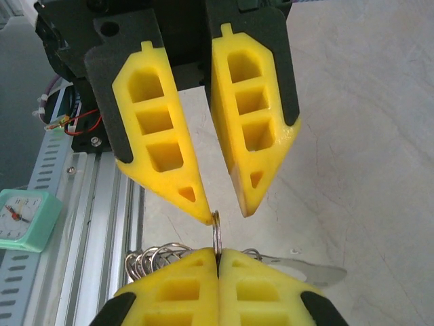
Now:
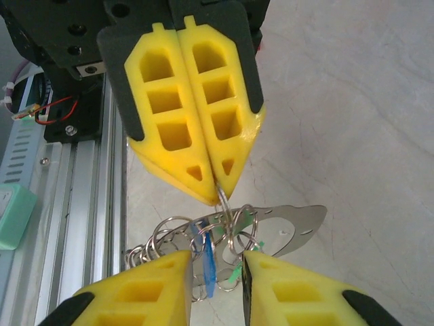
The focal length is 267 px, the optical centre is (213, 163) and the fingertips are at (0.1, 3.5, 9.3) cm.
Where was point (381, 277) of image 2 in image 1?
[394, 304]
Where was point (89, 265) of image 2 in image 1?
[106, 270]
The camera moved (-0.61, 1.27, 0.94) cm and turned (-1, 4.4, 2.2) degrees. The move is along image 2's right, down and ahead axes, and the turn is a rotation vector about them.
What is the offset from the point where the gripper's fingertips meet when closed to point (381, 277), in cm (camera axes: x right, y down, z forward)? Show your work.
In image 1: (394, 304)
Lens distortion: small
Without the rotation = (394, 304) rotated by (1, -4.4, -2.2) degrees = (369, 285)
Shift in x = 369 - 381 = -12 px
Pixels from centre = 369 - 213 = 156 px
Depth = (focal length × move right - pixels from centre × move ahead) / shift = (267 × (-0.61) - 156 × 0.94) / (-12) = (-162.87 - 146.64) / (-12) = -309.51 / (-12) = 25.8 cm
Right of the camera ≈ 16.4 cm
Down from the camera ≈ 11.1 cm
Offset = (right, down, depth) - fingertips = (16.4, 11.1, 25.8) - (0.1, 3.5, 9.3) = (16.3, 7.6, 16.5) cm
Between the fingers? no
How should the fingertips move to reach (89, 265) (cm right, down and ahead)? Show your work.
In image 1: (106, 270)
Lens distortion: small
Without the rotation = (106, 270) rotated by (1, -4.4, -2.2) degrees = (87, 273)
Shift in y = 273 - 265 = 8 px, too small to triangulate
Depth by eye ≈ 26.3 cm
Right of the camera ≈ -12.4 cm
Down from the camera ≈ 10.1 cm
Offset = (right, down, depth) - fingertips = (-12.4, 10.1, 26.3) - (0.1, 3.5, 9.3) = (-12.5, 6.6, 17.0) cm
Between the fingers? no
